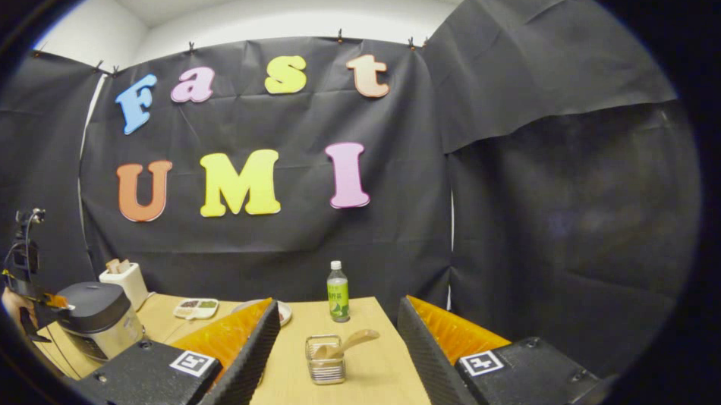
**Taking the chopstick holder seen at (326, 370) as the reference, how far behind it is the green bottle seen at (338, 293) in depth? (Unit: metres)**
0.293

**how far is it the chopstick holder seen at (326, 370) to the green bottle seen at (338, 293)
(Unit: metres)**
0.300

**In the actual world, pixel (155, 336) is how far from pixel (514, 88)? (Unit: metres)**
1.384

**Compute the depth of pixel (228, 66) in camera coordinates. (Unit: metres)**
0.845

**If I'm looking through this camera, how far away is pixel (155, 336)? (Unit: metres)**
0.396

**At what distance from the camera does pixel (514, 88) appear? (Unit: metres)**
0.582

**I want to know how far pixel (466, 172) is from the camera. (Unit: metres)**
0.900

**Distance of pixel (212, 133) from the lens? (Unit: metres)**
0.862

